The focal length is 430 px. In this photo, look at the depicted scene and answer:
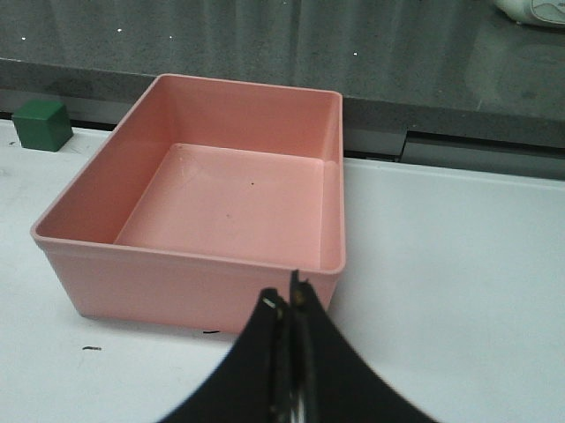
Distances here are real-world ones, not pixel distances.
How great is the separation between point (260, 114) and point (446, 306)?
12.98 inches

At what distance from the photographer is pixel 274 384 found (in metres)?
0.073

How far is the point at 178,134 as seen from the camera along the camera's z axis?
0.614 meters

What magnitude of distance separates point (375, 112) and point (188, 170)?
0.264m

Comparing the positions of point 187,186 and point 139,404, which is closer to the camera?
point 139,404

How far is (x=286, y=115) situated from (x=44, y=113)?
0.318 m

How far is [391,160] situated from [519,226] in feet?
0.624

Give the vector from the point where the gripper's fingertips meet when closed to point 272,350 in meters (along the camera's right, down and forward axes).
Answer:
(-0.004, -0.004, -0.034)

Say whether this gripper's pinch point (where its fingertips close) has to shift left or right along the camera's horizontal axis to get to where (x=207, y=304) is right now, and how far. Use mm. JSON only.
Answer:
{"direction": "left", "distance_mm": 63}

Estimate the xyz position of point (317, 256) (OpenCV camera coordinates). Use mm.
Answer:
(41, 60, 470)

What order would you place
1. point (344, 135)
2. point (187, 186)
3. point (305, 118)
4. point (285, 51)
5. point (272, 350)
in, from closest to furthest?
1. point (272, 350)
2. point (187, 186)
3. point (305, 118)
4. point (344, 135)
5. point (285, 51)

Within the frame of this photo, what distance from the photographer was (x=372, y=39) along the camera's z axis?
0.775m

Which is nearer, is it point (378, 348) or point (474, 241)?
point (378, 348)

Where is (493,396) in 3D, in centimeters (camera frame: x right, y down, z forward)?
(17.6, 16.0, 36.0)

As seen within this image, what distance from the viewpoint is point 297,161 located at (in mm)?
612

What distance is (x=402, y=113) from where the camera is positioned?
0.586 meters

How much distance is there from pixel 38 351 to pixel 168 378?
112mm

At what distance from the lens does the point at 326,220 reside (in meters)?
0.465

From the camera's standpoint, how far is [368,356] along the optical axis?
38.1cm

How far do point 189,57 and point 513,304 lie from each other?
1.725 ft

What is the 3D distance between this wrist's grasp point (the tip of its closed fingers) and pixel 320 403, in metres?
0.051

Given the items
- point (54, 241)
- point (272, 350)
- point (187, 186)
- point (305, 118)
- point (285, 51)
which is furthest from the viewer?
point (285, 51)

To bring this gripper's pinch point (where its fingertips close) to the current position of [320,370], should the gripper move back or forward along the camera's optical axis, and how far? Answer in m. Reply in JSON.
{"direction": "back", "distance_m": 0.042}

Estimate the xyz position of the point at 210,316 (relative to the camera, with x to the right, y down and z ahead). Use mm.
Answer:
(-59, 98, 371)

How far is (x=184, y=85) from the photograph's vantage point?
0.569m

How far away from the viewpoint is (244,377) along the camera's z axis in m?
0.074

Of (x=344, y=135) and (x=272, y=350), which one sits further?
(x=344, y=135)
